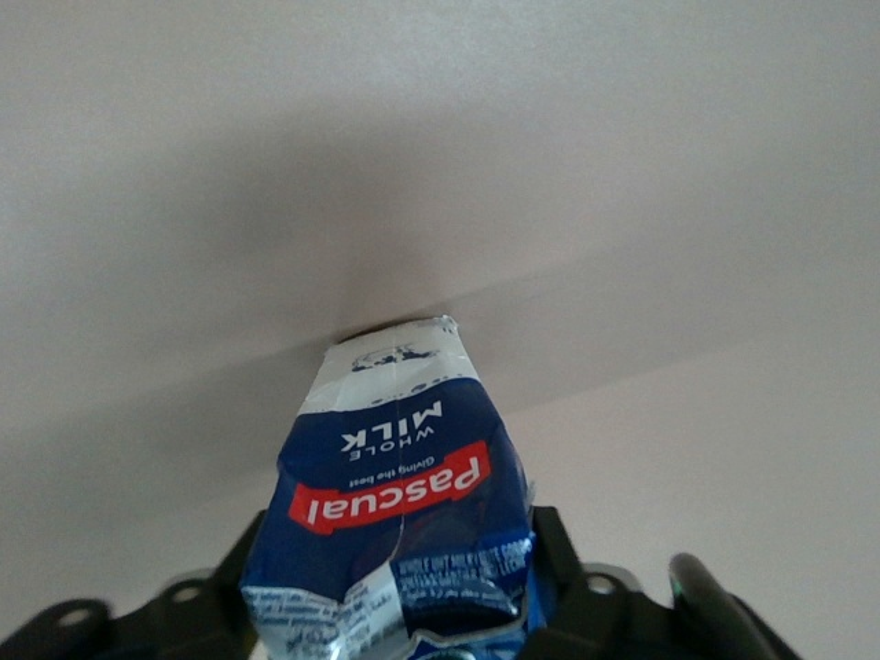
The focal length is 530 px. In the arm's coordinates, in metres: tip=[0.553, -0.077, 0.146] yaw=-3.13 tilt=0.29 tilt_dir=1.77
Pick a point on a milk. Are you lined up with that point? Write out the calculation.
Milk: at (396, 506)
Going straight down, the gripper lands at: (406, 337)
Error right in the image ≈ -0.003 m
Error up in the image ≈ 0.029 m, after correcting for the viewing angle (in raw pixels, the point is below the landing spot)
Image right, in the arm's axes = (cos(yaw), sin(yaw)) = (cos(-3.13), sin(-3.13)) = (-1.000, -0.012)
Image up, in the arm's axes = (-sin(yaw), cos(yaw)) = (0.012, -1.000)
Move = error right * image right + error up * image up = -0.003 * (-1.000, -0.012) + 0.029 * (0.012, -1.000) = (0.003, -0.029) m
Target = tip + move = (0.553, -0.077) + (0.003, -0.029) = (0.556, -0.106) m
Distance to move = sqrt(0.003^2 + (-0.029)^2) = 0.029 m
Lined up (within 0.02 m)? 0.029 >= 0.02, so no
